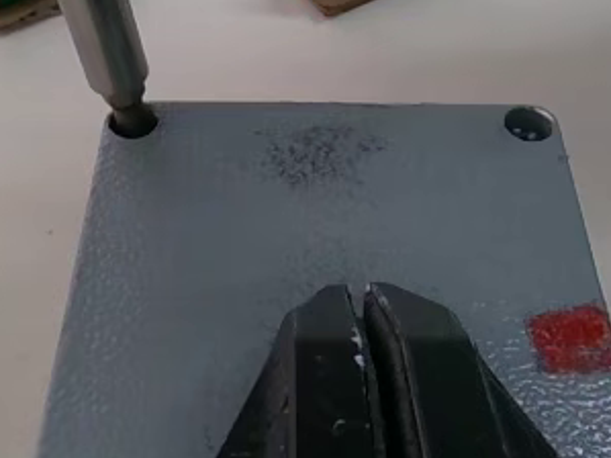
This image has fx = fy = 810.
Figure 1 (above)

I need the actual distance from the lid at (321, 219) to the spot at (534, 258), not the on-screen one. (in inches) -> 1.2 inches
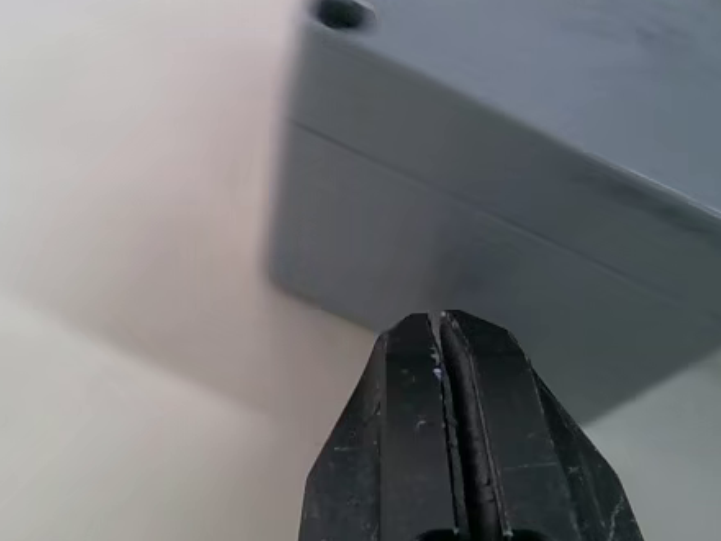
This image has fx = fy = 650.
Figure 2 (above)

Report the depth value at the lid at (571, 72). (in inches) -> 3.2 inches
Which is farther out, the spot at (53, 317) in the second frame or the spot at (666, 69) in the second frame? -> the spot at (53, 317) in the second frame
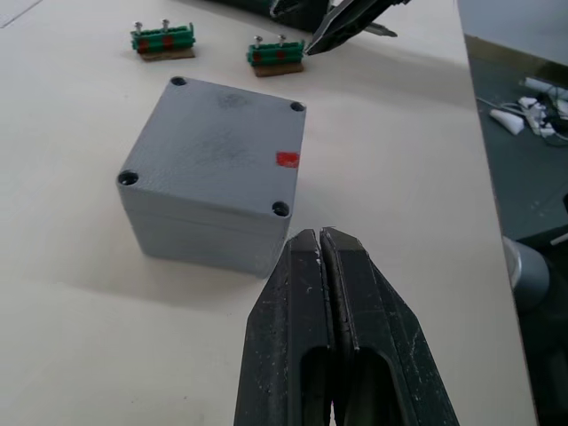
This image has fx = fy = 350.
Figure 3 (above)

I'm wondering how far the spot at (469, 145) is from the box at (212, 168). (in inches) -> 8.9 inches
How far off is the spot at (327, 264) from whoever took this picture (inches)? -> 3.0 inches
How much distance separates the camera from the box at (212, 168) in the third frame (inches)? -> 5.8 inches
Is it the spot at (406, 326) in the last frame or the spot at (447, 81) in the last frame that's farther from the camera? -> the spot at (447, 81) in the last frame
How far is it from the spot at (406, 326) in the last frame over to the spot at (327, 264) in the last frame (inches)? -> 0.8 inches
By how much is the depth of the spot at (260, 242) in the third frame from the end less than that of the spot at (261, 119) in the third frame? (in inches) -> 2.4 inches
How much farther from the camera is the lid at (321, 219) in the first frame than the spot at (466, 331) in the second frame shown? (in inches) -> 1.1 inches
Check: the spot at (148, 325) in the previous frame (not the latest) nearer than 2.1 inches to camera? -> no
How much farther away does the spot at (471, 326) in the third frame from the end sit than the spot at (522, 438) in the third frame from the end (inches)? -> 1.4 inches
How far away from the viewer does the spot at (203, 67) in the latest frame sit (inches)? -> 11.1 inches
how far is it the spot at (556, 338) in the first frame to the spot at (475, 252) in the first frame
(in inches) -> 0.6 inches
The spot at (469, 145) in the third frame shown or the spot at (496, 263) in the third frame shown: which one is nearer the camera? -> the spot at (496, 263) in the third frame shown
